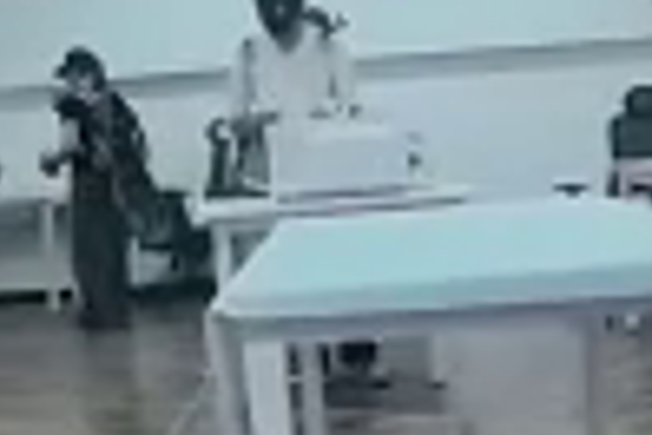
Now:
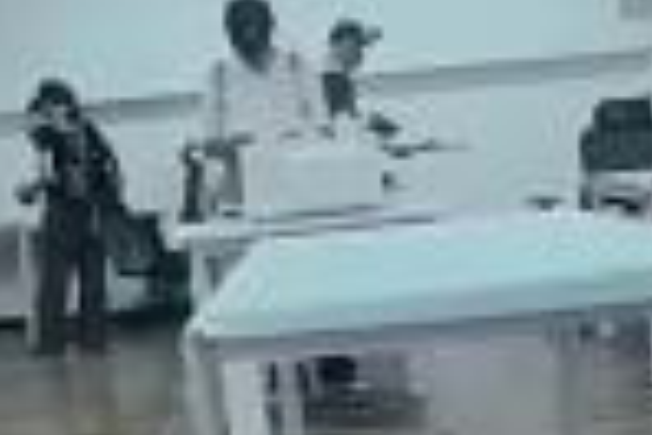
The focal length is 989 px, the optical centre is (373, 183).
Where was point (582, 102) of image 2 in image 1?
[612, 87]
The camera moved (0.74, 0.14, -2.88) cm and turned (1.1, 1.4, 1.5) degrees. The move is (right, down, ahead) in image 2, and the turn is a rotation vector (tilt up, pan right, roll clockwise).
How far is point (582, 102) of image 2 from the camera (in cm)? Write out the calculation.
Same point in image 1: (612, 87)
Lens distortion: small
Without the rotation = (612, 87) rotated by (-1.1, -1.4, -1.5) degrees = (584, 101)
Shift in x = 584 - 582 = 2 px, too small to triangulate
Depth ~ 585.7 cm
